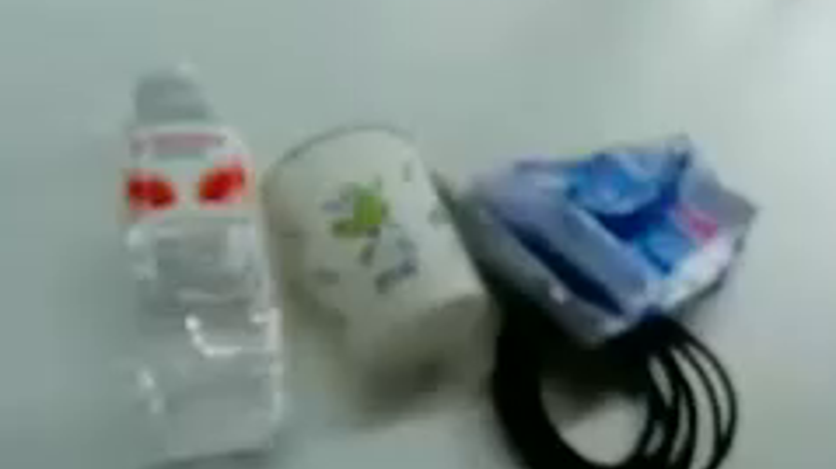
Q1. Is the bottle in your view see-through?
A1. Yes, the bottle looks clear.

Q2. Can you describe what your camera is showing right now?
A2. A blurry view of a clear bottle with red marks on its label, a whitish cup, a blue and white plastic packet and a looped black cable on a pale surface.

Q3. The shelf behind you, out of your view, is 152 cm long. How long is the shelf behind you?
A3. The shelf behind me is 152 cm long.

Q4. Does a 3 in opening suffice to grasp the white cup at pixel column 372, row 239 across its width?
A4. Yes.

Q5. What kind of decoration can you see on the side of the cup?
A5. It has a small printed design with a bright green patch and some darker marks around it.

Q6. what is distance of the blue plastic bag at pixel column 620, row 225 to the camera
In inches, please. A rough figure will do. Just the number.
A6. 13

